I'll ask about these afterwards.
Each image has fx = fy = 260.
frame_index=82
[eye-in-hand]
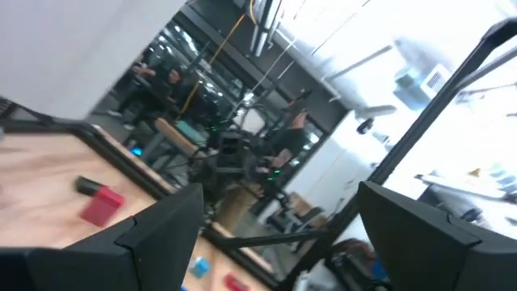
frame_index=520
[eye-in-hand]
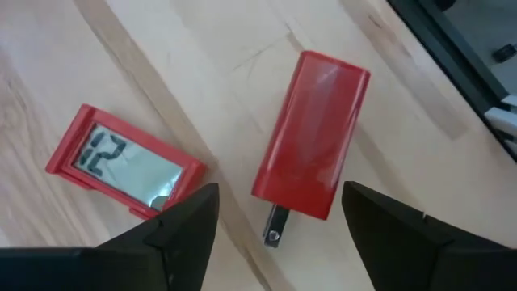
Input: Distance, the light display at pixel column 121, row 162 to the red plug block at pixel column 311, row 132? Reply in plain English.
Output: ~0.09 m
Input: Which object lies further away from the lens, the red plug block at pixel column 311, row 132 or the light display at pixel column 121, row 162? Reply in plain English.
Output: The more distant is the light display.
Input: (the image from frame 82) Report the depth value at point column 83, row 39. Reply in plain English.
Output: It's roughly 0.23 m from the lens.
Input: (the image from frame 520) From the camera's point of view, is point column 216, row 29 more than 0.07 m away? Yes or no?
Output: Yes.
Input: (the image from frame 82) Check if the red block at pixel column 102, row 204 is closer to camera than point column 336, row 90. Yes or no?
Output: Yes.
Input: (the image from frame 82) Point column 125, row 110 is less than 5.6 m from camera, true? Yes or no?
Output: Yes.
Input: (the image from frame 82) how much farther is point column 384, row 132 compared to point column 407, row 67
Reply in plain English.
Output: About 1.88 m.
